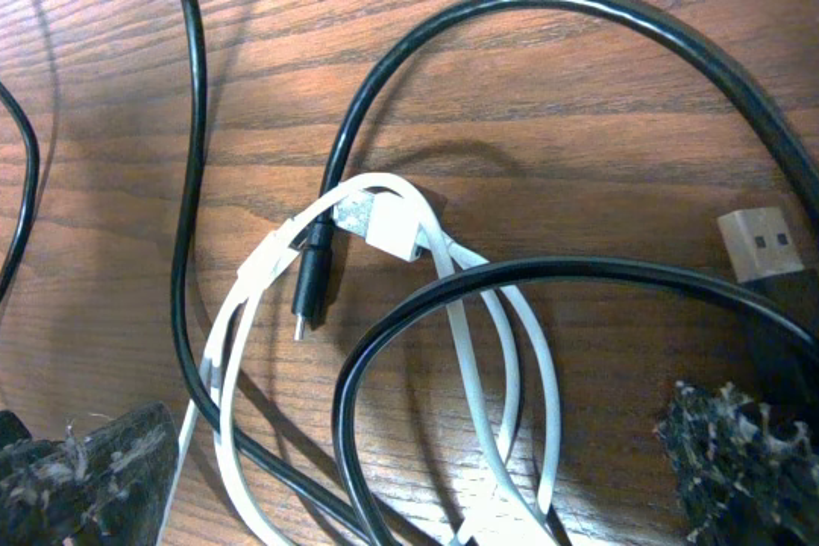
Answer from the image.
If you cropped inward from the left edge of this photo, which would be cut off first, the pale rectangular USB plug at pixel 762,244 or the small black plug at pixel 311,288?
A: the small black plug
B: the pale rectangular USB plug
A: the small black plug
Which way does the pale rectangular USB plug at pixel 762,244 slide in the picture if it's pulled away from the small black plug at pixel 311,288, right or left?
A: right
B: left
A: right
